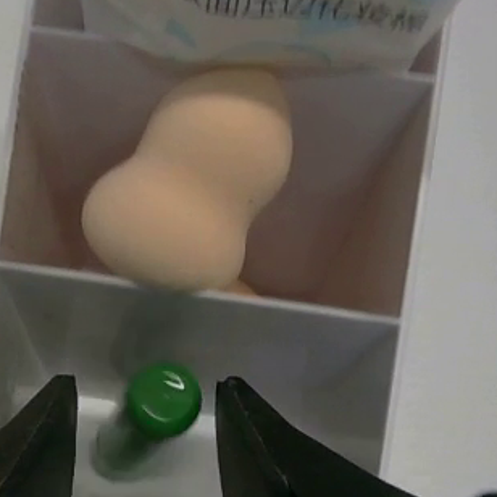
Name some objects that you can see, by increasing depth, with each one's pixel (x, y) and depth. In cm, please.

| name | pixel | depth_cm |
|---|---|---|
| beige makeup sponge | [217, 149] | 13.6 |
| green capped bottle | [162, 400] | 14.6 |

